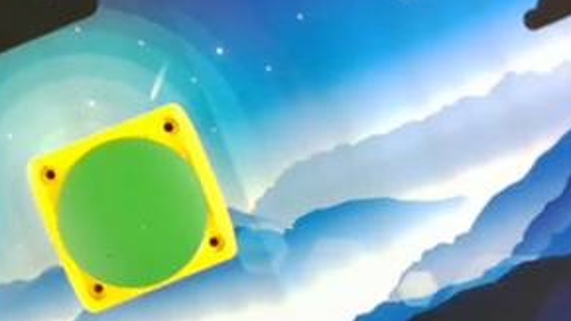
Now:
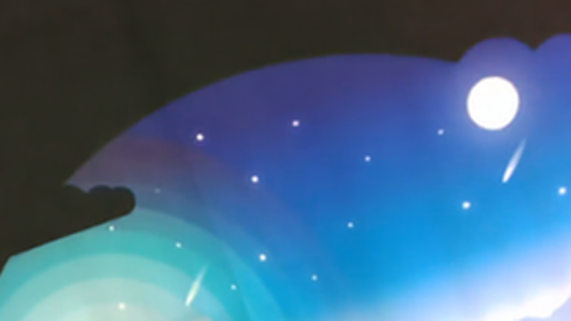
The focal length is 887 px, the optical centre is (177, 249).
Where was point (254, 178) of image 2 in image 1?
out of view
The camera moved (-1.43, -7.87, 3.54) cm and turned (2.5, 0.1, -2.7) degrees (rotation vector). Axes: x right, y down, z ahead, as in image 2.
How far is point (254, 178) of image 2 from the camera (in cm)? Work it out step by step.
Same point in image 1: out of view, so can't triangulate
Depth by eye ≈ 39.0 cm
